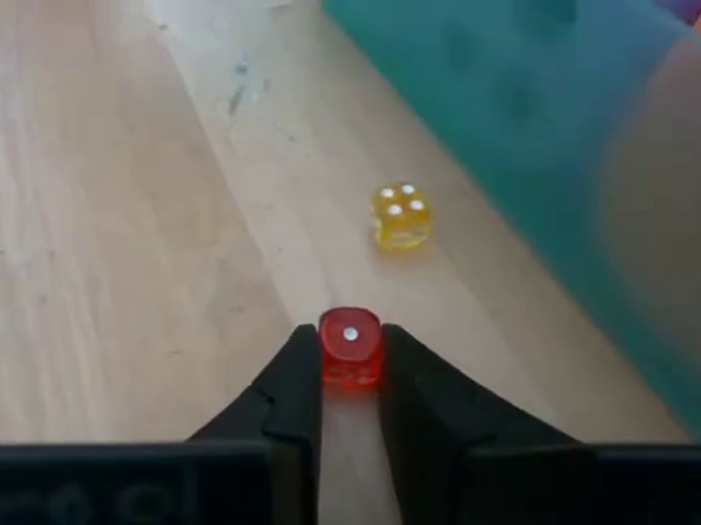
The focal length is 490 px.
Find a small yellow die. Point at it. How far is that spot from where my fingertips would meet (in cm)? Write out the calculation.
Where the fingertips would meet: pixel (347, 356), depth ≈ 10.9 cm
Small yellow die: pixel (402, 216), depth ≈ 13.4 cm
Ahead = object depth - fingertip depth = 13.4 - 10.9 = 2.5 cm
Right of the fingertips ≈ 1.7 cm
Down from the fingertips ≈ -3.4 cm
Total distance = √(ahead² + right² + down²) = √(2.5² + 1.7² + (-3.4)²) = 4.5 cm
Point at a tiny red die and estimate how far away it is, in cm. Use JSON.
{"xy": [348, 350], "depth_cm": 10.2}
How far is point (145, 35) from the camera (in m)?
0.206
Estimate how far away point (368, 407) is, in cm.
11.6
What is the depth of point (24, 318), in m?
0.135
